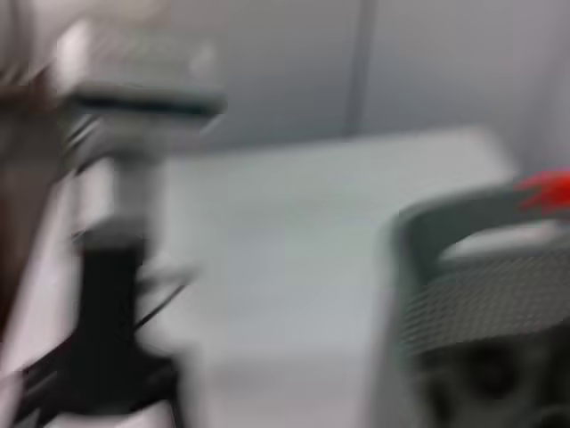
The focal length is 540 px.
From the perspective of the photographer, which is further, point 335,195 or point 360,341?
point 335,195

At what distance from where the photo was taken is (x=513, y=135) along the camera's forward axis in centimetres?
85.6

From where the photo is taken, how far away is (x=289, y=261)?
574 mm

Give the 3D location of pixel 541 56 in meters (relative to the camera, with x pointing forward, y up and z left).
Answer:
(0.774, 0.228, -0.356)

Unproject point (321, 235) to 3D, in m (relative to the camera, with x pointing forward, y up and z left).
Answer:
(0.600, -0.021, -0.035)

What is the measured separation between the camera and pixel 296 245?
59.0 cm

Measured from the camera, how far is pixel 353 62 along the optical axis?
0.825 meters

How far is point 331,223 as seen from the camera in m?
0.613

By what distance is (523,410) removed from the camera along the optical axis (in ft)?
1.403

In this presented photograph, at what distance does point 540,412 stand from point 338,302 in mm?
195

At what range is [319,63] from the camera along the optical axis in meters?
0.821

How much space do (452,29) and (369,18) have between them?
12.2cm

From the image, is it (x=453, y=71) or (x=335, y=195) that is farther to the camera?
(x=453, y=71)

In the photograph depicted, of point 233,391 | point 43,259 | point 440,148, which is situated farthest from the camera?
point 440,148

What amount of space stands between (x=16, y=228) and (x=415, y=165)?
2.324 ft

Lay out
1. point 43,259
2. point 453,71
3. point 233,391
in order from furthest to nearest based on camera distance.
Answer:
point 453,71, point 43,259, point 233,391

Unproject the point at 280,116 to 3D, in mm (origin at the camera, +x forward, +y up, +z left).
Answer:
(865, 161, 15)

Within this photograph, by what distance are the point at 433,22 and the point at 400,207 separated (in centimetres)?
31.8

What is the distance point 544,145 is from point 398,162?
266 mm

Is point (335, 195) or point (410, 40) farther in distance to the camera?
point (410, 40)

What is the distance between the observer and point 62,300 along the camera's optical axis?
54.5 centimetres

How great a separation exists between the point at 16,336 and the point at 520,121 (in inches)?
29.13

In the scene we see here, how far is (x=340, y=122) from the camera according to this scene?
0.875m
